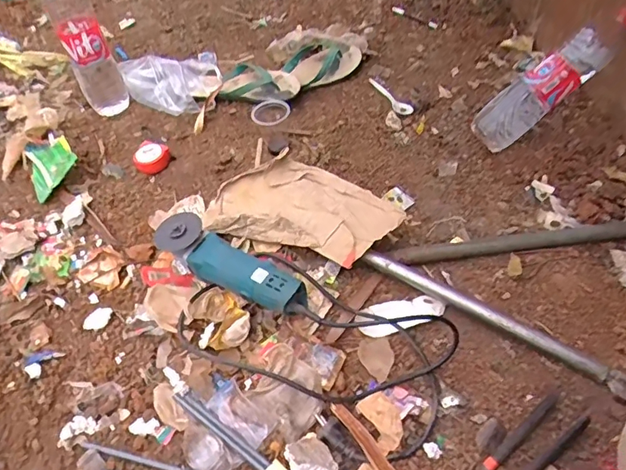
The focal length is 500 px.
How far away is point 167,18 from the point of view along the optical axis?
4.456ft

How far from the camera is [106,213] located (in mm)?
894

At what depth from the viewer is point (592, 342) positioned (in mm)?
691

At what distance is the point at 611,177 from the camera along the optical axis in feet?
2.893

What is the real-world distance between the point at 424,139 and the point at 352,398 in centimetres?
57.0

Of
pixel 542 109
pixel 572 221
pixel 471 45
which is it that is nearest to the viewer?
pixel 572 221

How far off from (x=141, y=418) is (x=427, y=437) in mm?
364

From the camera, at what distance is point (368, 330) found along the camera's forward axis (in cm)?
69.9

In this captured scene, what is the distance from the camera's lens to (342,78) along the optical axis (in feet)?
3.641

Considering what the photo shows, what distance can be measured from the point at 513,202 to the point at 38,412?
2.614 feet

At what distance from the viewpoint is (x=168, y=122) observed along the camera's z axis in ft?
3.447

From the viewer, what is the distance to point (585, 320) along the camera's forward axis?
2.326ft

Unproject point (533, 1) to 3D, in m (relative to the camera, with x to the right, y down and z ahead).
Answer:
(0.511, -0.542, 1.151)

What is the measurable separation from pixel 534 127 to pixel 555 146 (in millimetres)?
60

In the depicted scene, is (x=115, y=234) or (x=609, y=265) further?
(x=115, y=234)

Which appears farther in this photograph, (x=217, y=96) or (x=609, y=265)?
(x=217, y=96)

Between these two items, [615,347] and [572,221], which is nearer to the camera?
[615,347]

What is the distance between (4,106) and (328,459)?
1019mm

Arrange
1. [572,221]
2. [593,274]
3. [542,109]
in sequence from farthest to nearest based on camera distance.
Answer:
[542,109] → [572,221] → [593,274]

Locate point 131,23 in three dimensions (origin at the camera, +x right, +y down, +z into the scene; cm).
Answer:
(-49.9, -58.1, 135.9)

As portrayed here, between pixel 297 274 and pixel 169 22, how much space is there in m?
0.929

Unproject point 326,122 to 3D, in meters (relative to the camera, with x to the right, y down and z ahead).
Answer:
(0.029, -0.238, 1.047)

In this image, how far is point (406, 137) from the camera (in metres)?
1.009
